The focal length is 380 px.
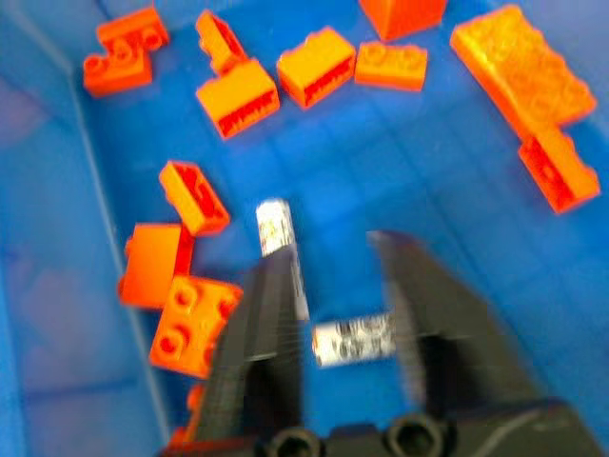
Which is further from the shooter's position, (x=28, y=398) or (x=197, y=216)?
(x=197, y=216)

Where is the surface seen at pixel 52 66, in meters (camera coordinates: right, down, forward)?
(-0.120, -0.079, 0.180)

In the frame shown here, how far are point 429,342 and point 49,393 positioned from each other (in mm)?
98

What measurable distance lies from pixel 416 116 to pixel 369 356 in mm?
109

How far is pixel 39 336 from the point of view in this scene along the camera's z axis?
0.103 metres

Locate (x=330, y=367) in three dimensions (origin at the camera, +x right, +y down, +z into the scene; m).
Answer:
(0.011, 0.052, 0.139)

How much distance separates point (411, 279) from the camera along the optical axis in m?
0.076

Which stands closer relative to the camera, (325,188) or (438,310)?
(438,310)

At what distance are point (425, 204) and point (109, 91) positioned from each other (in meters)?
0.164

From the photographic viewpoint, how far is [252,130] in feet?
0.578

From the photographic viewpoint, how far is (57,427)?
96 millimetres

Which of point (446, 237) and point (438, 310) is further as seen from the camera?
point (446, 237)

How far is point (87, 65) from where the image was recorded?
7.29 inches

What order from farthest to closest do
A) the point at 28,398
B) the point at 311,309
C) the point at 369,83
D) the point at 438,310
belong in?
the point at 369,83 → the point at 311,309 → the point at 28,398 → the point at 438,310

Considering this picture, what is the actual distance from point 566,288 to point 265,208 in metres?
0.123

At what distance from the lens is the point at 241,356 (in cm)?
6.6

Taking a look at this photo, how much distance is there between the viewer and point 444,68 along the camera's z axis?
0.180 m

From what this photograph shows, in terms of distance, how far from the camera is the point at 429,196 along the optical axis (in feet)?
0.523

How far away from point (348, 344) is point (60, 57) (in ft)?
0.638

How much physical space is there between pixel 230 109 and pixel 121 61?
0.223ft

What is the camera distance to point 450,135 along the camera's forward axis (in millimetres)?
169

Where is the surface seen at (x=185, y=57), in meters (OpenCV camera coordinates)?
(-0.059, -0.088, 0.193)

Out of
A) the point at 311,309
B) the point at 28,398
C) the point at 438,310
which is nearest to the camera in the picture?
the point at 438,310
